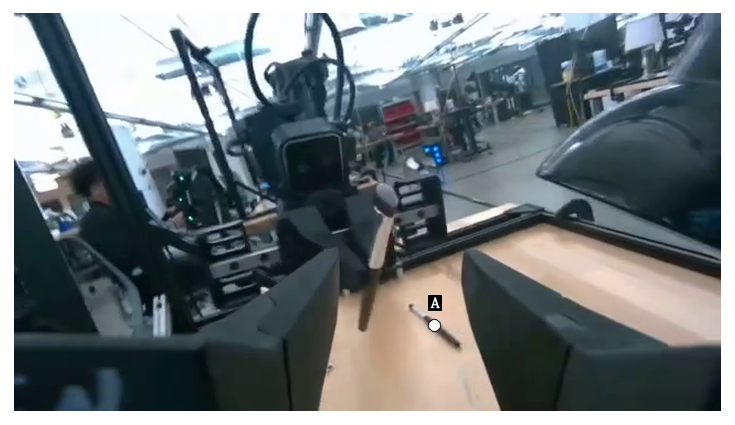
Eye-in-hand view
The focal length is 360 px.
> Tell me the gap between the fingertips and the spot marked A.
0.411 meters
